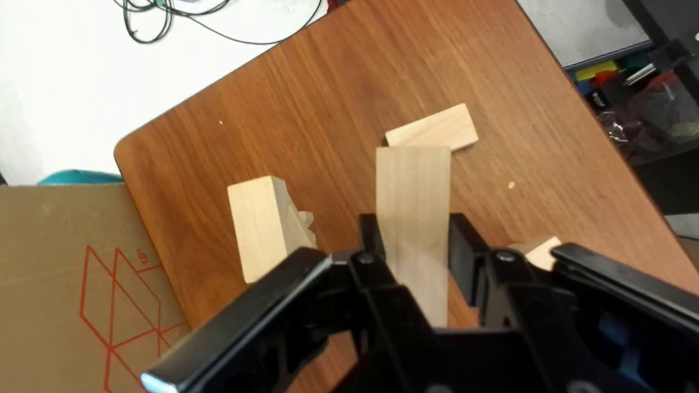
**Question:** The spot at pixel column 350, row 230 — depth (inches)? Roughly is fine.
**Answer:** Roughly 12 inches.

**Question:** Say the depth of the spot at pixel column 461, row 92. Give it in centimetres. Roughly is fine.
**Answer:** Roughly 31 centimetres.

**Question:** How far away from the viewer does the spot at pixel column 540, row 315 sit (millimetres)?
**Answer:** Roughly 90 millimetres.

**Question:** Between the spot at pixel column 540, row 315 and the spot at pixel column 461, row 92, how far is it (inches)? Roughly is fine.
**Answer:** Roughly 10 inches.

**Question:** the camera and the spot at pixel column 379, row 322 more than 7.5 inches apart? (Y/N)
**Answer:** N.

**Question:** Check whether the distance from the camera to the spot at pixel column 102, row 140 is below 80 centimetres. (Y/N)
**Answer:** N.

